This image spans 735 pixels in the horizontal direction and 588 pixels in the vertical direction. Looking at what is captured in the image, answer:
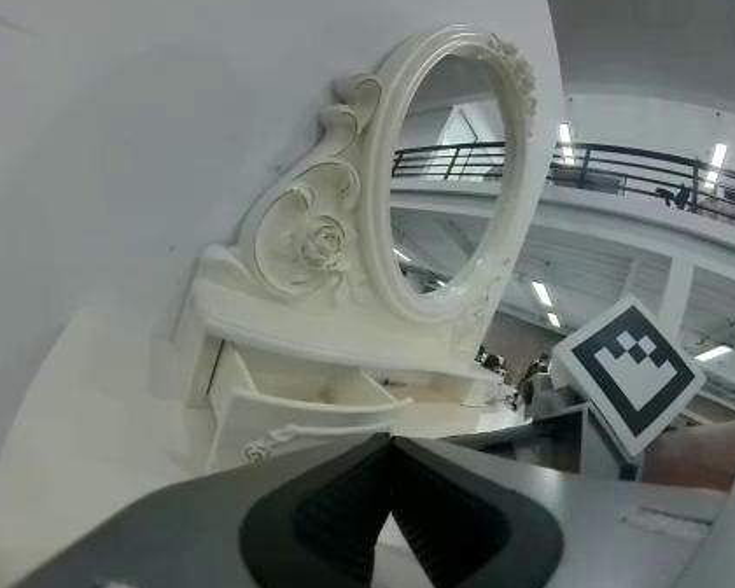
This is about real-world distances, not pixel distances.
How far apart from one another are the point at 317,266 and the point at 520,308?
655.4 cm

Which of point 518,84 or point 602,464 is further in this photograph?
point 518,84

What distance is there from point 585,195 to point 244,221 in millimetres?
3381

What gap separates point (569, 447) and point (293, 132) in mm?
408

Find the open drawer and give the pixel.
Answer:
(291, 422)

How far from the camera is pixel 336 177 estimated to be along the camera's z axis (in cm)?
33.1

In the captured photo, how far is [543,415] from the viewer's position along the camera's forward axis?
10.2cm

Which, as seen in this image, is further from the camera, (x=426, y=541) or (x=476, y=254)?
(x=476, y=254)

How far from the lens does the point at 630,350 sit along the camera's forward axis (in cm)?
9.0

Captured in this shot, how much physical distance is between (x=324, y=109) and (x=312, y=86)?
3.7 cm

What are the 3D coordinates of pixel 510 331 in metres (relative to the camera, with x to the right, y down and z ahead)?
(3.689, 0.955, 6.220)

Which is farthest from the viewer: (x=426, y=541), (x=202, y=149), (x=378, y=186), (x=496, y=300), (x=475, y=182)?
(x=475, y=182)

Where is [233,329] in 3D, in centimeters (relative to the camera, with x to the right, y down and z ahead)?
(-9.9, 2.6, 18.4)

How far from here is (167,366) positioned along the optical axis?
28.6cm

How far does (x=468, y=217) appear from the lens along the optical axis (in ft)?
11.651

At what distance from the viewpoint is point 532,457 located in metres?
0.102

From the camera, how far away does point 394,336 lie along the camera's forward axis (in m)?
0.503

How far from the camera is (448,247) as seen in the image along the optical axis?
15.694 ft
